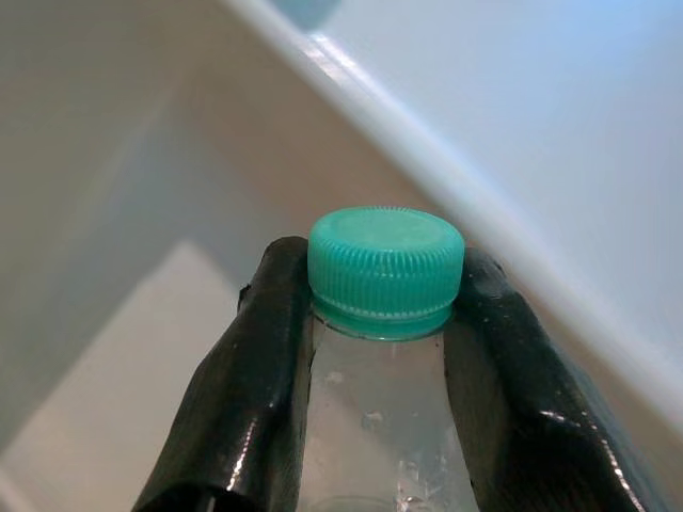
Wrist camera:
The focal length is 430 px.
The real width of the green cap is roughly 2.7 cm.
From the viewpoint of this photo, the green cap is 7.1 cm away.
